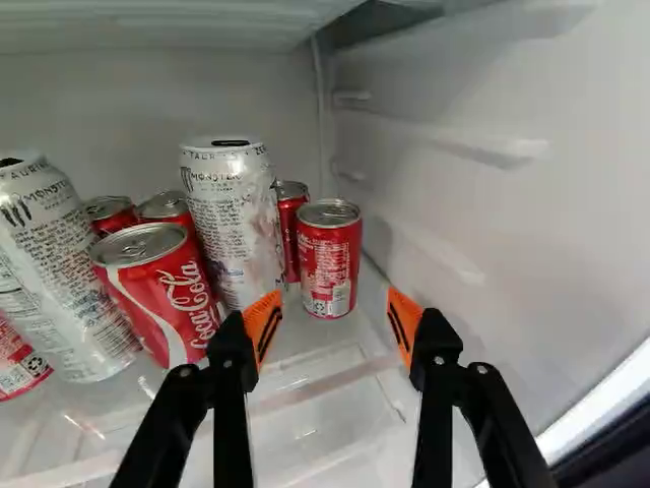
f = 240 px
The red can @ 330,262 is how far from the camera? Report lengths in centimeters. 20
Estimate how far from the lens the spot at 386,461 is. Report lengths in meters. 0.38
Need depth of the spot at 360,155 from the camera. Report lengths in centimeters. 29
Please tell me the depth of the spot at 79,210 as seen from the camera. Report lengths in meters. 0.15
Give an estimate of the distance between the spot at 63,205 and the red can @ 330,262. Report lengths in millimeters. 171
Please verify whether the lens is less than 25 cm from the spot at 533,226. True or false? True
